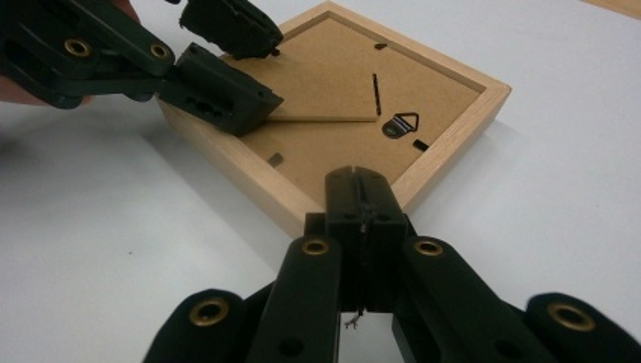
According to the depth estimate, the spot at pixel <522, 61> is 21.5cm from the camera.
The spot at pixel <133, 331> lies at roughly 11.8cm from the camera.
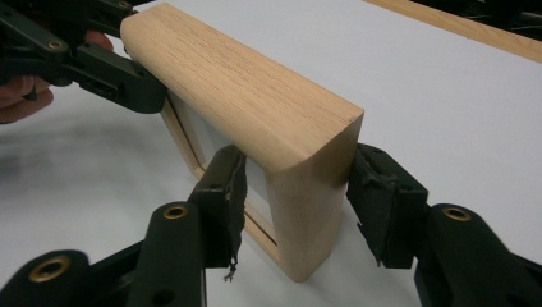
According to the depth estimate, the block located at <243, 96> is 8.5cm from the camera.
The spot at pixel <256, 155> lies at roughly 8.0cm from the camera.
